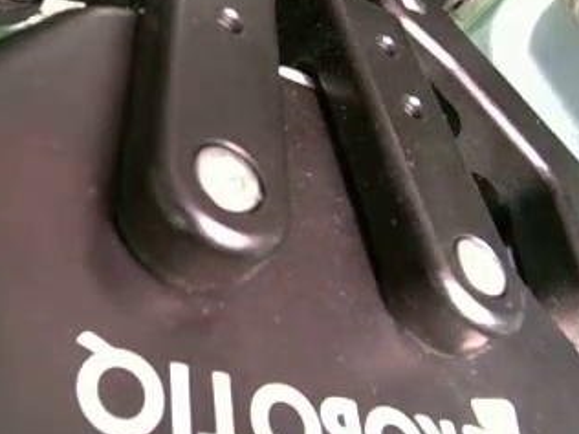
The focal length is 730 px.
In three-dimensional space, how far apart are point x=151, y=138 and point x=554, y=101?
1: 236 millimetres
2: 49 millimetres
3: 82 millimetres
4: 139 millimetres
4
How much farther off is point x=554, y=101 than point x=151, y=138?
1: 62 millimetres
2: 114 millimetres
2
What's the depth of point x=63, y=92 in this frame?
1: 78 millimetres
2: 141 millimetres
1
Can you tell if point x=65, y=314 is closer to the camera than point x=305, y=226?
1: Yes
2: No
1
Tell me the distance from the viewpoint to point x=383, y=282.
1: 87 millimetres
2: 155 millimetres
1
